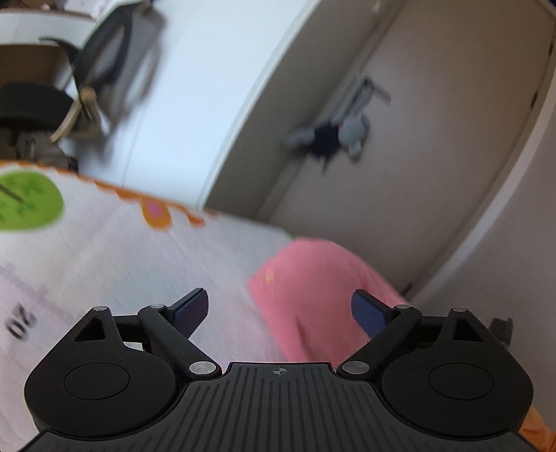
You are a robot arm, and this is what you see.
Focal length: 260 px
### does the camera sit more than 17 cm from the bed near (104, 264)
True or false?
true

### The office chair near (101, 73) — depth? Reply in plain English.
The estimated depth of the office chair near (101, 73) from the camera is 54.2 cm.

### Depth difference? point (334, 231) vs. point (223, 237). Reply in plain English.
The distance from the camera to point (334, 231) minus the distance to point (223, 237) comes out to 82.4 cm.

